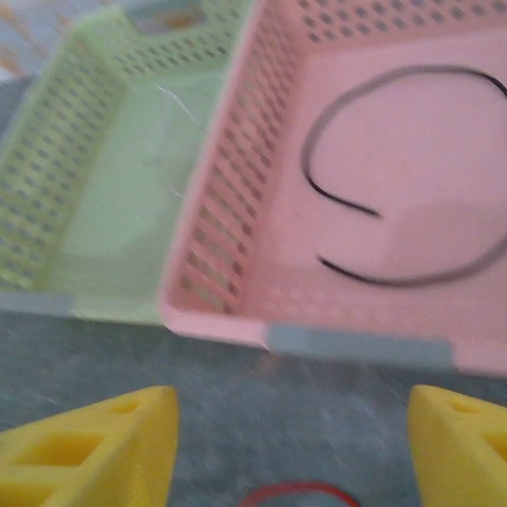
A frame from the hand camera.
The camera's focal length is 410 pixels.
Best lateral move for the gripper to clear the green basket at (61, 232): right.
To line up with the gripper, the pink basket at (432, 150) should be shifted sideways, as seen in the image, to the left.
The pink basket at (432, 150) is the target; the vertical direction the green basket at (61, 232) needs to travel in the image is up.
